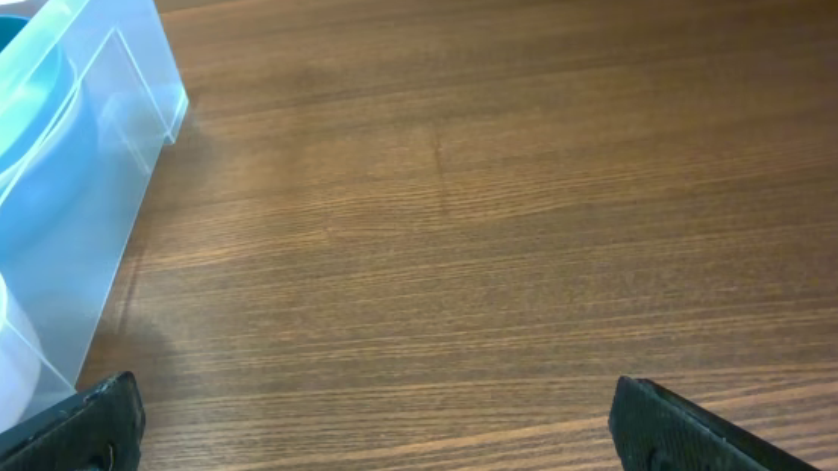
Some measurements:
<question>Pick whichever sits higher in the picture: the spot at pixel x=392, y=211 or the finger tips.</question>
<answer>The spot at pixel x=392, y=211</answer>
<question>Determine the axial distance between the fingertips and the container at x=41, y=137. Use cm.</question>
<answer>15.1 centimeters</answer>
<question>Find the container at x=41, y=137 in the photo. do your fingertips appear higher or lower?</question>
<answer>Lower</answer>
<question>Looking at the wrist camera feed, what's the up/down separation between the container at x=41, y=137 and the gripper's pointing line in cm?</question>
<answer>1.1 centimeters up</answer>
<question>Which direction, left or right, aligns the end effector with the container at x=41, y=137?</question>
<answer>Left</answer>
